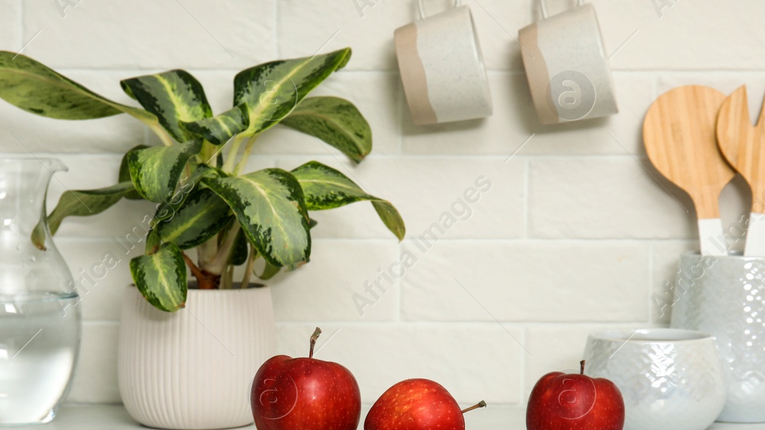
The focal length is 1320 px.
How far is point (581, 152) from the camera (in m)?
1.175
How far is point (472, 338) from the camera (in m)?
1.180
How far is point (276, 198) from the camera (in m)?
0.981
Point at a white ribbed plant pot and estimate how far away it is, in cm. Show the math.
Location: (194, 357)
Edges: (123, 396), (272, 316)
Size in pixels = √((272 - 123)² + (396 - 316)²) = 169 px
Physical size ≈ 13.4 cm
Depth = focal length × physical size / size in pixels = 1320 × 13.4 / 169 = 104.7 cm
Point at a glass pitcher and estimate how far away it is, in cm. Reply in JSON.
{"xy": [1, 296], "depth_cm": 107.5}
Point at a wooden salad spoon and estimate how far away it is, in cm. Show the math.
Location: (690, 154)
Edges: (674, 88), (717, 254)
Size in pixels = √((717 - 674)² + (254 - 88)²) = 171 px
Physical size ≈ 14.9 cm
Depth = focal length × physical size / size in pixels = 1320 × 14.9 / 171 = 115.0 cm
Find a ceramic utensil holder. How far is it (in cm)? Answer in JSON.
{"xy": [750, 328], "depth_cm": 109.7}
